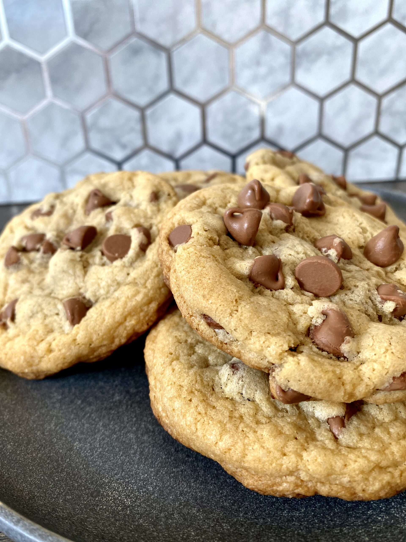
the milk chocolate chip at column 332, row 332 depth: 177 mm
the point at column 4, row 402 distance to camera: 212 mm
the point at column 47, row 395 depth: 215 mm
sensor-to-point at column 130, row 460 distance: 191 mm
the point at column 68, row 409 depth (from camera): 209 mm
